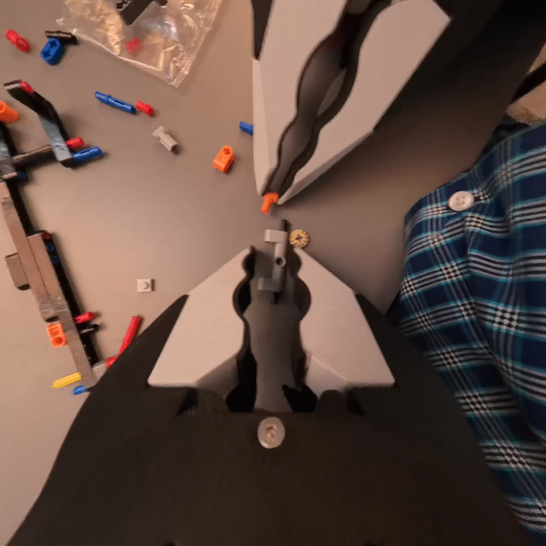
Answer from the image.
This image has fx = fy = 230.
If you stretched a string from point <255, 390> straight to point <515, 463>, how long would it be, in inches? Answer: Estimated: 4.9 in.
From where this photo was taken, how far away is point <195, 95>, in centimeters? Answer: It's 15.5 cm away.
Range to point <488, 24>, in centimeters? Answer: It's 17.2 cm away.
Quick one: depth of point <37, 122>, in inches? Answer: It's roughly 5.8 in from the lens.
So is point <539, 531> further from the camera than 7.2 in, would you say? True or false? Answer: false
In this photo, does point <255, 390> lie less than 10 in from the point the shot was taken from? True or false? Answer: true
